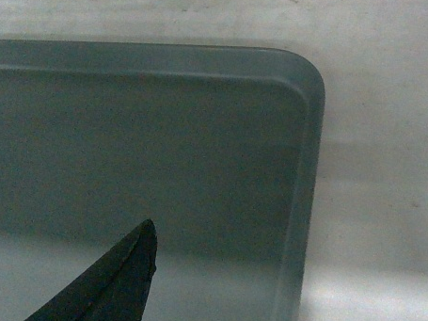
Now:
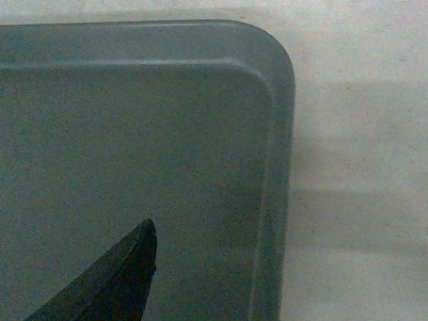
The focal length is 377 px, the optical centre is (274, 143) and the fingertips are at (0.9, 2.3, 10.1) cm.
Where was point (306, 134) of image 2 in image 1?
[328, 138]
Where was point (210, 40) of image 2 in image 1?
[263, 63]
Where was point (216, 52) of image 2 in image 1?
[267, 71]
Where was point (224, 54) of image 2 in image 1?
[273, 73]
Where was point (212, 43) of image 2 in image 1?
[264, 65]
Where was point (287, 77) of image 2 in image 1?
[318, 93]
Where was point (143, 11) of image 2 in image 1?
[209, 38]
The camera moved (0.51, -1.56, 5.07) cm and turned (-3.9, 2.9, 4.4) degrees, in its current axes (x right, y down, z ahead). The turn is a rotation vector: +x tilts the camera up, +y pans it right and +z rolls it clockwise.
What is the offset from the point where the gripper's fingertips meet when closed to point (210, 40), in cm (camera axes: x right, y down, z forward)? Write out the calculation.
Same point in image 1: (263, 63)
Lens distortion: small
With the camera's turn undone = (263, 63) rotated by (3.9, -2.9, -4.4) degrees = (236, 37)
Disparity in x = 236 - 210 = 26 px
Pixels from centre = 236 - 274 = -38 px
Depth = (focal length * move right - pixels from centre * move ahead) / disparity = (377 * 0.51 - (-38) * 5.07) / 26 = (192.27 - (-192.66)) / 26 = 384.93 / 26 = 14.8 cm
Right of the camera = (x - centre x) * depth / focal length = (210 - 274) * 14.8 / 377 = -2.5 cm
Down from the camera = (y - centre y) * depth / focal length = (40 - 143) * 14.8 / 377 = -4.0 cm
From the fingertips = (right, down, depth) - fingertips = (-2.5, -4.0, 14.8) - (0.9, 2.3, 10.1) = (-3.4, -6.3, 4.7) cm
Would the fingertips close on that exact spot? no
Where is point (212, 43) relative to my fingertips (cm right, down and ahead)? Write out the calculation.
Same point in image 1: (264, 65)
Lens distortion: small
With the camera's turn undone = (264, 65) rotated by (3.9, -2.9, -4.4) degrees = (237, 39)
Disparity in x = 237 - 212 = 25 px
Pixels from centre = 237 - 274 = -37 px
Depth = (focal length * move right - pixels from centre * move ahead) / disparity = (377 * 0.51 - (-37) * 5.07) / 25 = (192.27 - (-187.59)) / 25 = 379.86 / 25 = 15.2 cm
Right of the camera = (x - centre x) * depth / focal length = (212 - 274) * 15.2 / 377 = -2.5 cm
Down from the camera = (y - centre y) * depth / focal length = (43 - 143) * 15.2 / 377 = -4.0 cm
From the fingertips = (right, down, depth) - fingertips = (-2.5, -4.0, 15.2) - (0.9, 2.3, 10.1) = (-3.4, -6.3, 5.1) cm
Would the fingertips close on that exact spot? no
